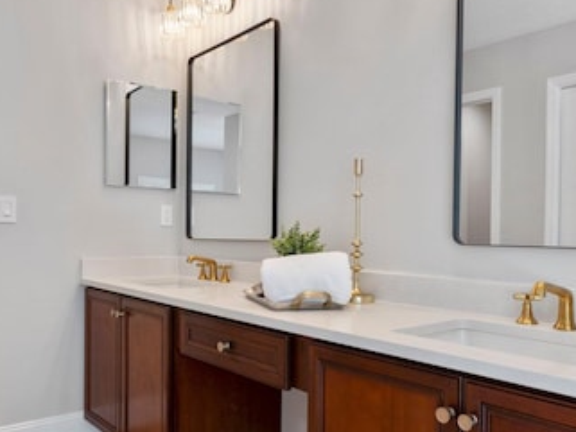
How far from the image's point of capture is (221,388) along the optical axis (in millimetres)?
2103

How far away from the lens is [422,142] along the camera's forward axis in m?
1.84

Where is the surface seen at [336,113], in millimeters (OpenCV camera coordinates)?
(181, -384, 2144)

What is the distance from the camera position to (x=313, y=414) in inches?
55.0

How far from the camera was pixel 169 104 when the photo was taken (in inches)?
116

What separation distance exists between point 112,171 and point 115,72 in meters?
0.49

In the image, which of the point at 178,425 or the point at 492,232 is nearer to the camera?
the point at 492,232

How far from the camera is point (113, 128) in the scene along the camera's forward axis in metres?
2.77

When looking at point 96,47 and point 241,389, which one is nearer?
point 241,389

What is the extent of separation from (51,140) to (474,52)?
1.89 m

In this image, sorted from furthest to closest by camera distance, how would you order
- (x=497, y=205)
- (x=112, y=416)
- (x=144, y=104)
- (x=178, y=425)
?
1. (x=144, y=104)
2. (x=112, y=416)
3. (x=178, y=425)
4. (x=497, y=205)

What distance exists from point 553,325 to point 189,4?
201 centimetres

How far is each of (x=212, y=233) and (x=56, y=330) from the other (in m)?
0.87

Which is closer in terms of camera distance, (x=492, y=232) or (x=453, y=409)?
(x=453, y=409)

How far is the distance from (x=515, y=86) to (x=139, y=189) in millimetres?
1904

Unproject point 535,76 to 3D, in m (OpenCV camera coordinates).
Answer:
(0.67, -0.38, 1.56)

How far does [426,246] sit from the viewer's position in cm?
182

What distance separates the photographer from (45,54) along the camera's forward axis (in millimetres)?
2584

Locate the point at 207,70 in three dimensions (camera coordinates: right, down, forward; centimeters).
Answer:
(-41, -72, 282)

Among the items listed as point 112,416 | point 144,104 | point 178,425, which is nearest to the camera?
point 178,425

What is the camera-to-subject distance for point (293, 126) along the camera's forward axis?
2.34m

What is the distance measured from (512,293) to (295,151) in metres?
1.08

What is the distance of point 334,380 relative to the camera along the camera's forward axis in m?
1.35
